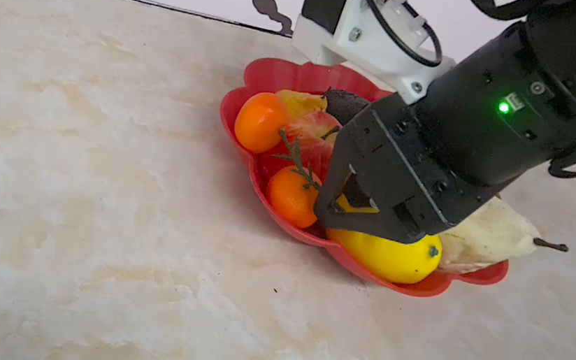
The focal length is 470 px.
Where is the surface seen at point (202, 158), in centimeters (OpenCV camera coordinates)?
(-7.6, -1.8, 40.6)

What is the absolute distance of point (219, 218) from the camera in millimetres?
372

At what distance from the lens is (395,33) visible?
273 millimetres

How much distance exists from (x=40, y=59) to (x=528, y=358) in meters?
0.467

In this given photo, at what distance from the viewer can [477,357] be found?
1.326 feet

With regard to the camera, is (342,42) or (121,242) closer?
(342,42)

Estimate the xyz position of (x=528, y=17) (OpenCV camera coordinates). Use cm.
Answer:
(9.3, -6.3, 22.2)

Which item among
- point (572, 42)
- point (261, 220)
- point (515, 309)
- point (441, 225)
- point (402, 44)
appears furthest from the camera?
point (515, 309)

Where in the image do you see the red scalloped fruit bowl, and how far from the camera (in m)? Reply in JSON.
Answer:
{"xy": [284, 74], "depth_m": 0.471}

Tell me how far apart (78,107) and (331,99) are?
237mm

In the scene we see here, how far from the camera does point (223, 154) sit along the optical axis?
0.420 m

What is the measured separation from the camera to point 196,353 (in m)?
0.293

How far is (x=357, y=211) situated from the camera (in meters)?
0.334

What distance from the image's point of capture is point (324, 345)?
0.343 m

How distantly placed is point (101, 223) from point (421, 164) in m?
0.207

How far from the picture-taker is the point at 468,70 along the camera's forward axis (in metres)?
0.246

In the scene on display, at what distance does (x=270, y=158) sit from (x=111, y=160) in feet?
0.413

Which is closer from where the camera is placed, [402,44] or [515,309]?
[402,44]
